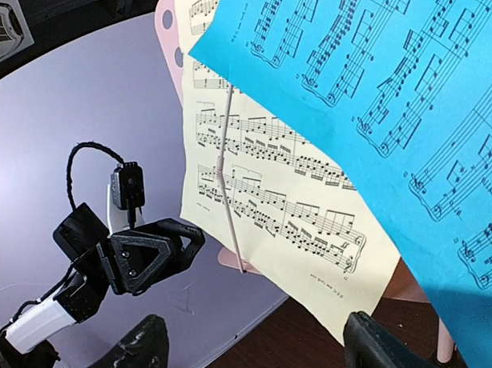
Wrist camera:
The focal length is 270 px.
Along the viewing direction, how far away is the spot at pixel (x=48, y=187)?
51.7 centimeters
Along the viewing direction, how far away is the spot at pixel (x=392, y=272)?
11.8 centimeters
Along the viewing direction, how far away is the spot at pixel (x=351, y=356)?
8.0 centimeters
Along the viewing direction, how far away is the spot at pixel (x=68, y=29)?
191.2 centimeters
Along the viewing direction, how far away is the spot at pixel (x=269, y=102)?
15.3 centimeters
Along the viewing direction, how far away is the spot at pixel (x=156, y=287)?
65.8 centimeters
